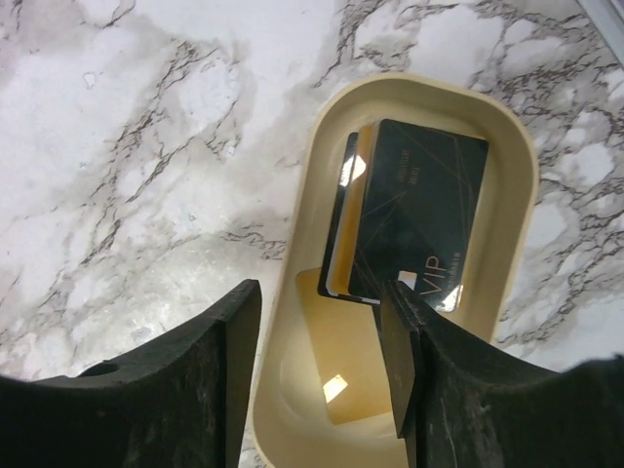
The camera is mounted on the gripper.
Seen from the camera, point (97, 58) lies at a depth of 8.6 inches.
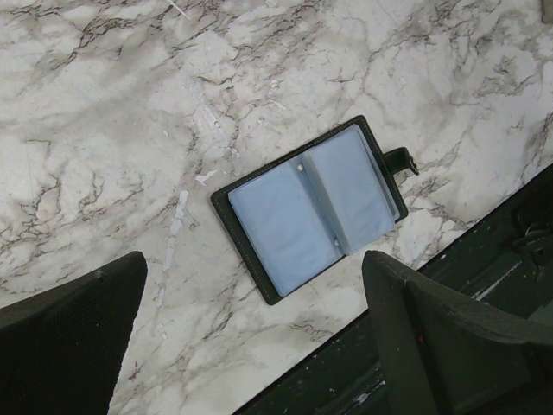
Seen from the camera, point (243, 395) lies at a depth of 11.9 inches.
